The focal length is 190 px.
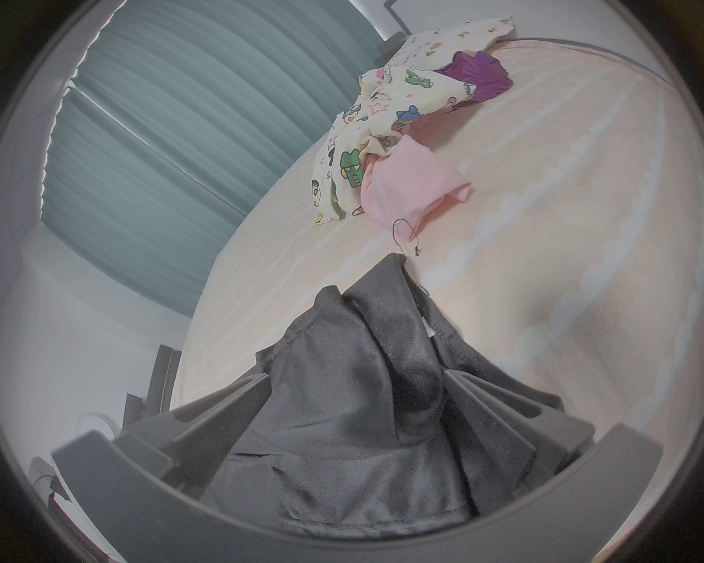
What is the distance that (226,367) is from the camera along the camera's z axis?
0.975 feet

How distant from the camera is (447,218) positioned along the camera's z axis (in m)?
0.149

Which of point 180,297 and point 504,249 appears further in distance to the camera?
point 180,297

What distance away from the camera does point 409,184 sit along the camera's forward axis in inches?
5.91

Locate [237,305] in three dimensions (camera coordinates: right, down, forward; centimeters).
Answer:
(-25.6, 5.2, 38.8)

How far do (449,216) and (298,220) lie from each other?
0.309 metres

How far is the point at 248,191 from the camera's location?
4.284 ft

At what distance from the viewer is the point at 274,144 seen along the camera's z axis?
1.133 meters

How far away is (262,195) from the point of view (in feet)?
4.477

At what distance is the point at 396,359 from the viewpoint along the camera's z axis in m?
0.111

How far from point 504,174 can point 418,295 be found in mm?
138

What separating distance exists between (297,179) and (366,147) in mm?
536

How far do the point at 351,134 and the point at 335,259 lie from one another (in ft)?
0.490

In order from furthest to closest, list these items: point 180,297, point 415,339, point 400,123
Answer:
point 180,297 > point 400,123 > point 415,339

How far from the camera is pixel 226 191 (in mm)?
1246

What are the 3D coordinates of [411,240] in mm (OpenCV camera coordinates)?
(53, -38, 164)

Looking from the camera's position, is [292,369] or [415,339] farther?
[292,369]

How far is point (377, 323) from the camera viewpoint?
128 millimetres

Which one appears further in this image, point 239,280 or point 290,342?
point 239,280

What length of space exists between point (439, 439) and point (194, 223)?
1.985 meters

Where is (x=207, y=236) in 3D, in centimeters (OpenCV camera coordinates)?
(-130.3, -41.9, 144.5)

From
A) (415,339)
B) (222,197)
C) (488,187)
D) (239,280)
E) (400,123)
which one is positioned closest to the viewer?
(415,339)

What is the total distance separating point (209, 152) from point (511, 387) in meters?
1.762
